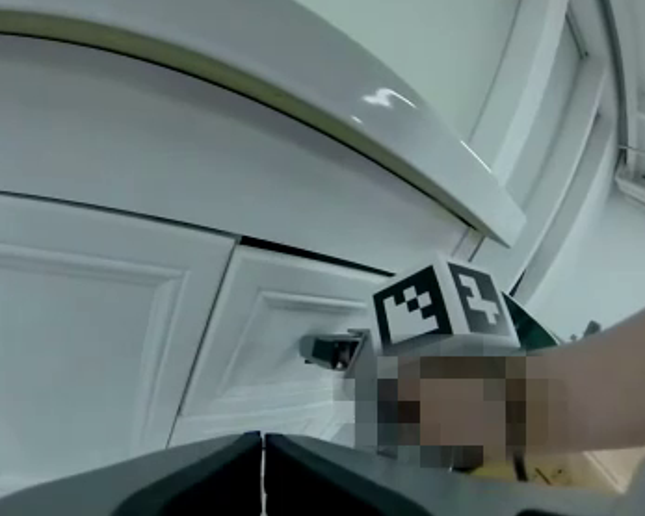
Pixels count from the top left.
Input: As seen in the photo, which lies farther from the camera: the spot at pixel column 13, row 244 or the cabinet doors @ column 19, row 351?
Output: The cabinet doors @ column 19, row 351.
